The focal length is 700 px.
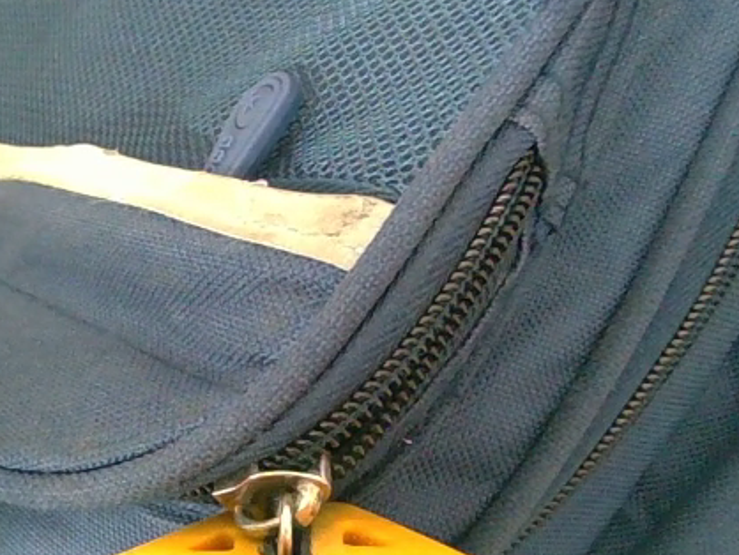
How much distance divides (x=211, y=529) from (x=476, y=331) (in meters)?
0.041

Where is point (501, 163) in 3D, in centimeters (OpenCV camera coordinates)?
(1.5, -1.3, 8.4)

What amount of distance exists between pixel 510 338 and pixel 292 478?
0.121 ft

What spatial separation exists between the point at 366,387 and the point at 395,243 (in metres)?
0.018

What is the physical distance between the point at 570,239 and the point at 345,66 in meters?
0.041

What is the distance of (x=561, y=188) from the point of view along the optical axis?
0.313ft

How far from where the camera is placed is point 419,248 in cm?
8.1

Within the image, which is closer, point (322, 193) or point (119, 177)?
point (322, 193)

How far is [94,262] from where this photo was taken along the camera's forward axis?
0.345 ft

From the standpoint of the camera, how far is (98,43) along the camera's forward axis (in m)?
0.140

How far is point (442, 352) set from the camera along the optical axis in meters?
0.088

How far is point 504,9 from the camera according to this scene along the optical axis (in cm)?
9.3

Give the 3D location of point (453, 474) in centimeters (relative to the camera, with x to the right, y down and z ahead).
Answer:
(1.2, 2.8, 9.9)

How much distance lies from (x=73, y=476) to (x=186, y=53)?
0.261 ft

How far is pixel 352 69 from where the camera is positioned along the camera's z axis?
0.104 m

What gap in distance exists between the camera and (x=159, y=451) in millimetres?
79

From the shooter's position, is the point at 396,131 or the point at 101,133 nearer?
the point at 396,131

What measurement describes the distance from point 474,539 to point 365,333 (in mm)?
43

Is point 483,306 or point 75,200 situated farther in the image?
point 75,200

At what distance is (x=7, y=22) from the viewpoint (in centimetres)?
16.5

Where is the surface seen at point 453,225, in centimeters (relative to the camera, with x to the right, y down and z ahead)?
(0.9, -0.6, 8.2)
